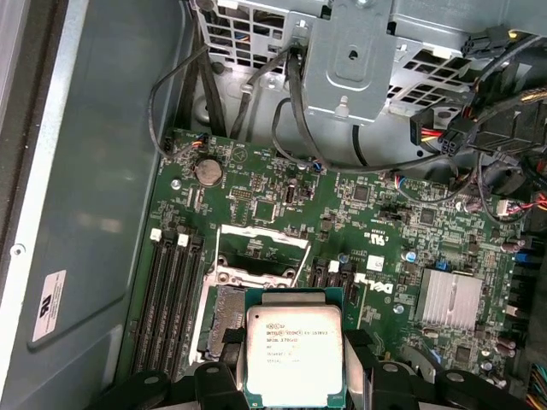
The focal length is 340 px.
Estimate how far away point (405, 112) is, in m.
0.293
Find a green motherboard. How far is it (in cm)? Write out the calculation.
Location: (377, 245)
Edges: (139, 256), (507, 295)
Size in pixels = sqrt((507 - 139)^2 + (295 - 256)^2) = 370 px
Actual size: about 30.1 cm
Depth = focal length * actual size / size in pixels = 340 * 30.1 / 370 = 27.7 cm
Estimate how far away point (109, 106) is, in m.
0.173
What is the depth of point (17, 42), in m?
0.117
